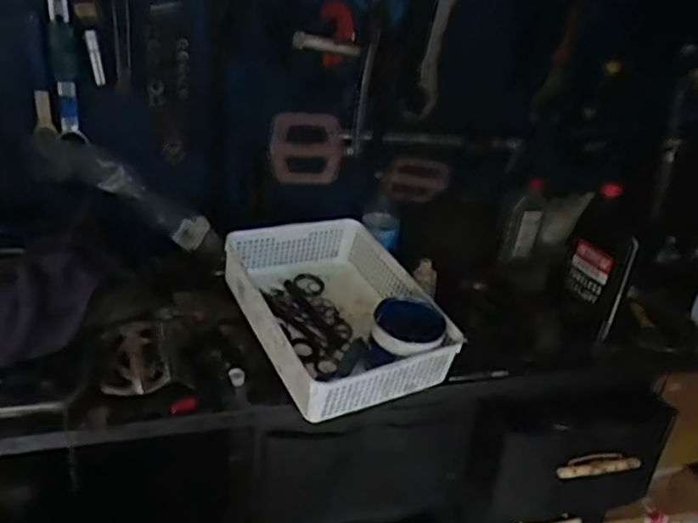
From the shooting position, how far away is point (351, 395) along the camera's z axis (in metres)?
0.865

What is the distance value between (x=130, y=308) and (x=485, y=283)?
24.58 inches

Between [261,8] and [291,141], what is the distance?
1.075ft

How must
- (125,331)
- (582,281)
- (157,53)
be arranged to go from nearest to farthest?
(125,331)
(157,53)
(582,281)

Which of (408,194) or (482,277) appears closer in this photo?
(408,194)

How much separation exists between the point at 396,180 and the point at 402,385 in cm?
32.7

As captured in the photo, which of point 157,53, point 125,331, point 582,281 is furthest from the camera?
point 582,281

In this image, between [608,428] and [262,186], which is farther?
[262,186]

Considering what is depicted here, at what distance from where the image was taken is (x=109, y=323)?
2.897 feet

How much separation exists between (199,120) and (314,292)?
1.128 ft

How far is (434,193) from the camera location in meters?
1.057

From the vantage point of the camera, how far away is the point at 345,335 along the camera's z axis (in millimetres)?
1020

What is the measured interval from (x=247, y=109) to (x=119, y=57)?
9.19 inches

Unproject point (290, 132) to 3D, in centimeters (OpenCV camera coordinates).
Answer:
(-7.8, -17.3, 89.8)

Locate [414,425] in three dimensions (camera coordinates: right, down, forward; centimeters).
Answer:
(9.7, 24.2, 98.3)

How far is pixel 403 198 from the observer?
1.087 metres

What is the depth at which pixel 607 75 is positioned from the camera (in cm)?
120.5

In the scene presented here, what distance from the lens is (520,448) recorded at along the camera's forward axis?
41.04 inches

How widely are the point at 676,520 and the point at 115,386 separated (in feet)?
3.726

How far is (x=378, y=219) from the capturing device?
127.4cm

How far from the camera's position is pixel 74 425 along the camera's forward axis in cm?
84.9

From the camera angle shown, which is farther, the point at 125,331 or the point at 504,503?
the point at 504,503

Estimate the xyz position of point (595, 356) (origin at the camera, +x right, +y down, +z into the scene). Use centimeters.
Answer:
(39.7, 15.3, 107.6)
